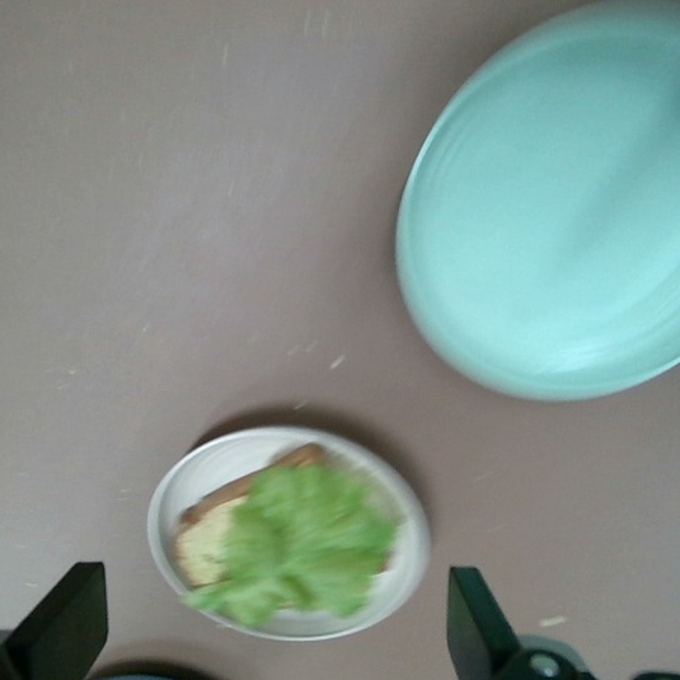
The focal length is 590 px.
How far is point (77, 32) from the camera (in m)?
0.31
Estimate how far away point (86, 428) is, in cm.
42.9
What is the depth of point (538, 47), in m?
0.28
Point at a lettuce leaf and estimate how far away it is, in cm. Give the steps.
Position in the image: (309, 543)
Edge pixels: (233, 521), (369, 589)
Size in the image = sqrt((369 - 233)**2 + (589 - 521)**2) = 152 px
Actual size ~ 11.9 cm
Depth = focal length * actual size / size in the image = 590 * 11.9 / 152 = 46.2 cm
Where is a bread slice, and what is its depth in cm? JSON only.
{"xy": [204, 522], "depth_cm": 42.6}
